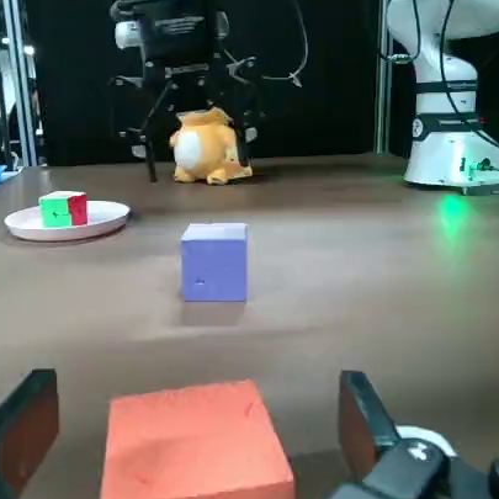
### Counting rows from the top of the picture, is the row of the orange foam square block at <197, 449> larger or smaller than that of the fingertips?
larger

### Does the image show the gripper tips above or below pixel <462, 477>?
above

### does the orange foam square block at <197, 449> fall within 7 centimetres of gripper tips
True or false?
true

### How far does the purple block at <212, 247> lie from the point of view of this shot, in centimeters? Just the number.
43

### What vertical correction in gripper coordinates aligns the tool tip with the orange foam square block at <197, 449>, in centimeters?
down: 3

